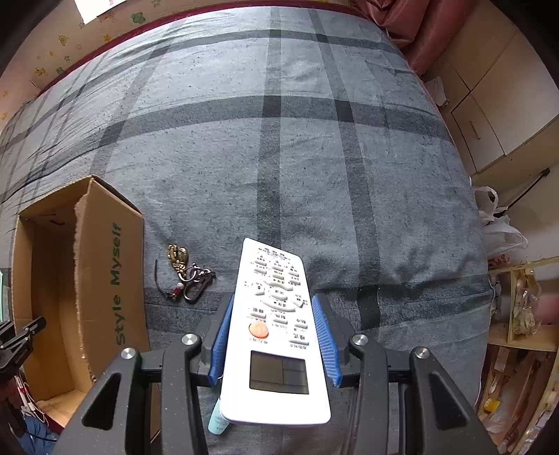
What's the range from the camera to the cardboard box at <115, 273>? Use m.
about 0.184m

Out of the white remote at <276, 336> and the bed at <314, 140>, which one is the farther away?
the bed

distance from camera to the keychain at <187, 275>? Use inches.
about 9.7in

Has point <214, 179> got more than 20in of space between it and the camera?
no

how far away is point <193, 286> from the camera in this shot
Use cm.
about 24.2cm

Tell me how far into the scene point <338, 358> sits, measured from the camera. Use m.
about 0.070m

